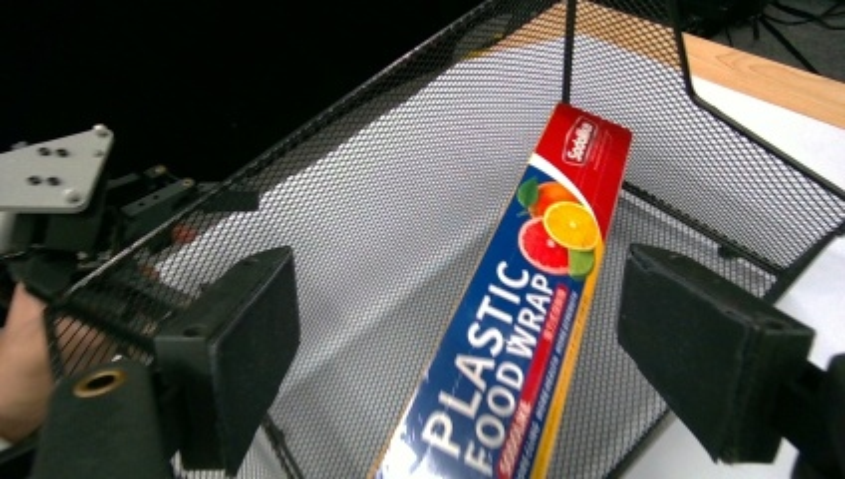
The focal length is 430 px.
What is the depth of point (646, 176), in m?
0.29
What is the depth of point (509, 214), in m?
0.21
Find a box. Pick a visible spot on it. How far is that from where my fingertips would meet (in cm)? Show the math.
Where the fingertips would meet: at (455, 272), depth ≈ 11.2 cm
Box: at (479, 424), depth ≈ 15.3 cm
Ahead = object depth − fingertip depth = 15.3 − 11.2 = 4.1 cm
Right of the fingertips ≈ 1.2 cm
Down from the fingertips ≈ 5.7 cm
Straight-line distance = √(ahead² + right² + down²) = √(4.1² + 1.2² + 5.7²) = 7.1 cm
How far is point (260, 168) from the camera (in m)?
0.21
